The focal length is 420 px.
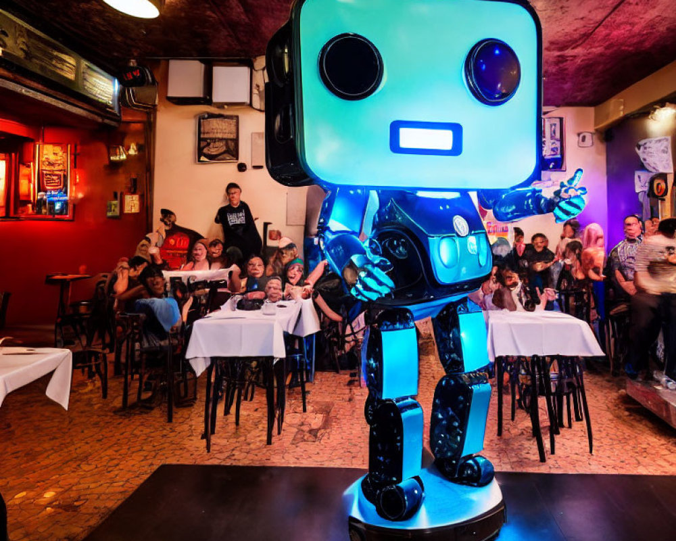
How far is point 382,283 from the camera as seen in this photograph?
1.28 m

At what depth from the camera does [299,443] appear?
2.88 meters

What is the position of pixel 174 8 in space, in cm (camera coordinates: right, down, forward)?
(-163, -260, 417)

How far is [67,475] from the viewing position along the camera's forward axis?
95.8 inches

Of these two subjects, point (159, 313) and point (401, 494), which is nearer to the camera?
point (401, 494)

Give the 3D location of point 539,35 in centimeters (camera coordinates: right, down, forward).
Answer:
(61, -72, 128)

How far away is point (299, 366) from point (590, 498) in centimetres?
234

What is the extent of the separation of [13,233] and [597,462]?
7.36 m

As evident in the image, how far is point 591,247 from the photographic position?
5.75 metres

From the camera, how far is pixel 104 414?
3.40m

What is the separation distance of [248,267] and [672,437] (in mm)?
4044

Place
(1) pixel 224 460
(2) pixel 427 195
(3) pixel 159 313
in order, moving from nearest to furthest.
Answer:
(2) pixel 427 195 → (1) pixel 224 460 → (3) pixel 159 313

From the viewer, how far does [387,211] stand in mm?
1460

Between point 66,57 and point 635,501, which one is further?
point 66,57

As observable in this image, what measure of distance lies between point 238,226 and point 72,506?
3.77m

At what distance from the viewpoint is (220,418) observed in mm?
3383

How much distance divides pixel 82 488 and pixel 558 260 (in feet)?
19.0

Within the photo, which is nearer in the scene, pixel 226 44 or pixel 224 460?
pixel 224 460

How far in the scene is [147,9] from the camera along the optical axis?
316 centimetres

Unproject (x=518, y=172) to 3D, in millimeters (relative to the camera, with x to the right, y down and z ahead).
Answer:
(538, -291, 1251)

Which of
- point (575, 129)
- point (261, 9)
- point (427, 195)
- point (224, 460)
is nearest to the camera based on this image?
point (427, 195)

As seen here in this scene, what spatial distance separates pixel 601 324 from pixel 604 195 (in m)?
1.95

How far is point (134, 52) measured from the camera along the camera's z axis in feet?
17.3
